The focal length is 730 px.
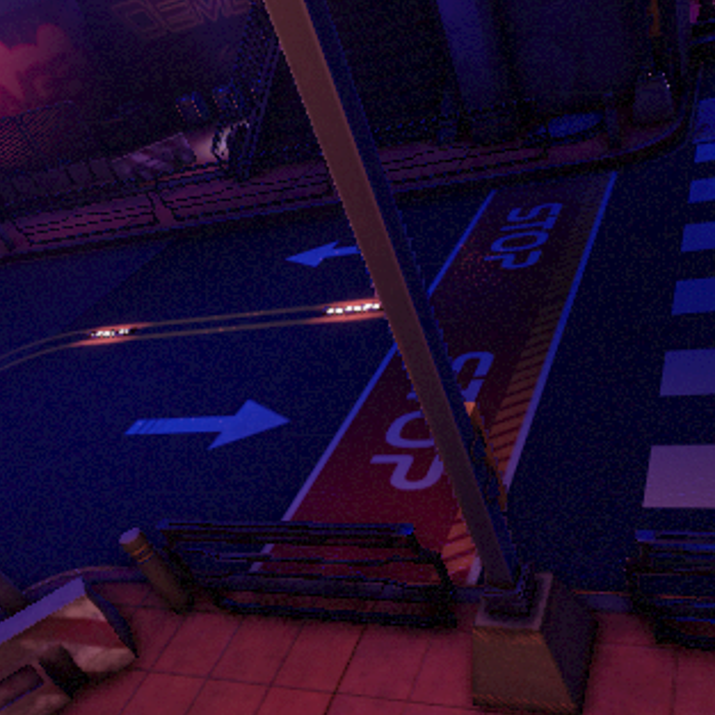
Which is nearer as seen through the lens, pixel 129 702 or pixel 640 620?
pixel 640 620

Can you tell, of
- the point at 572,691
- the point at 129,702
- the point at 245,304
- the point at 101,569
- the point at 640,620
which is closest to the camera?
the point at 572,691

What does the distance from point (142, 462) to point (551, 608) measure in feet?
24.3

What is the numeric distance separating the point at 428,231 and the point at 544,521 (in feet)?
28.9

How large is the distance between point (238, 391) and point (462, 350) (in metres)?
3.63

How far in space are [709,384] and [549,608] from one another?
4.21 m

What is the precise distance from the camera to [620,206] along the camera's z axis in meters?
12.8

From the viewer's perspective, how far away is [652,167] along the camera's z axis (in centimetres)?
1383

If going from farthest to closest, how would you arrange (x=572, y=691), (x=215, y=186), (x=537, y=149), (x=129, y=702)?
(x=215, y=186) > (x=537, y=149) > (x=129, y=702) > (x=572, y=691)

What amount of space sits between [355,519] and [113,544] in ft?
10.8

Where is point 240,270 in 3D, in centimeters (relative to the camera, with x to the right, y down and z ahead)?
(-232, -177, 1658)

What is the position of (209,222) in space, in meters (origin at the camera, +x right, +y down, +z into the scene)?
(-3.51, -3.28, 19.76)

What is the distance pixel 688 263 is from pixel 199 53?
2628 centimetres

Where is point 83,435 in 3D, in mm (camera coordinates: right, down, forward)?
(-4187, 1300, 12466)

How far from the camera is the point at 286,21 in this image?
3.35 m

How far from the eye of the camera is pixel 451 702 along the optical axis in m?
5.61

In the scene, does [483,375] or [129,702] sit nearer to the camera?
[129,702]

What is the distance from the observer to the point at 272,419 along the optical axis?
1080cm

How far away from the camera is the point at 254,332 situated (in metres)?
13.6

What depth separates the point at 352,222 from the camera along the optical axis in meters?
3.79

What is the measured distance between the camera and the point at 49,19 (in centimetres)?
3180

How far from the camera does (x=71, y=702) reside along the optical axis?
7259mm

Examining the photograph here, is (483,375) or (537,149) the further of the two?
(537,149)
